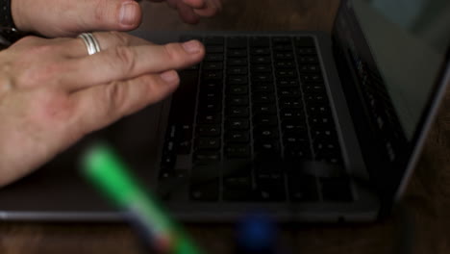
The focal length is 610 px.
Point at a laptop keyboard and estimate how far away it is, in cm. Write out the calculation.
Pixel: (253, 125)
Edge pixels: (168, 121), (336, 133)
Apparent size = √((336 − 168)² + (133 − 121)²) = 168 px
True size ≈ 10.1 cm
Depth = focal length × true size / apparent size = 610 × 10.1 / 168 = 36.7 cm
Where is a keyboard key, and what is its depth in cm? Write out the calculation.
Pixel: (205, 183)
Edge pixels: (202, 201), (208, 164)
Apparent size = √((208 − 202)² + (201 − 164)²) = 37 px
True size ≈ 2.1 cm
Depth = focal length × true size / apparent size = 610 × 2.1 / 37 = 34.6 cm
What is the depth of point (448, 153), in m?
0.361
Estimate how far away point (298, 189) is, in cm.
32.3
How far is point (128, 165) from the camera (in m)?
0.343
